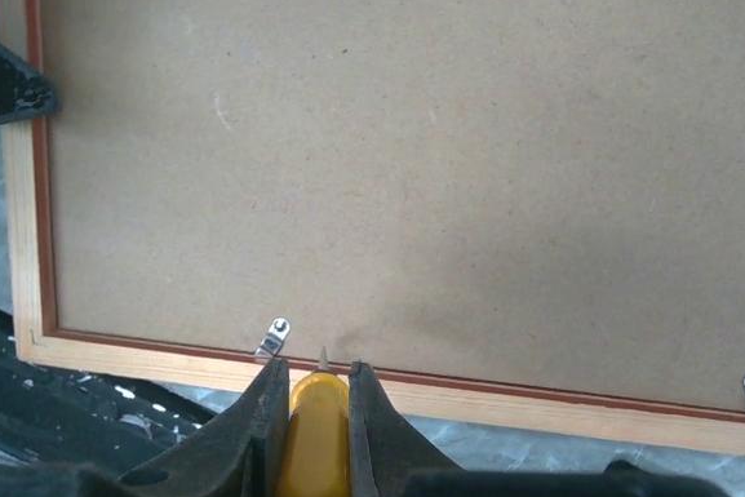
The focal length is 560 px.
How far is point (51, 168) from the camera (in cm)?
23.9
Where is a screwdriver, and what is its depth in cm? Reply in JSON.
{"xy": [314, 460], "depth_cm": 10.0}
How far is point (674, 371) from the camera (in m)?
0.227
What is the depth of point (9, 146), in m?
0.232
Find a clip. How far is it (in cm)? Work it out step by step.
Location: (273, 337)
Edges: (264, 358), (286, 319)
Apparent span = sqrt((286 - 264)**2 + (358 - 319)**2) = 45 px
Physical span ~ 2.1 cm
Depth = focal length * physical span / apparent span = 560 * 2.1 / 45 = 26.1 cm
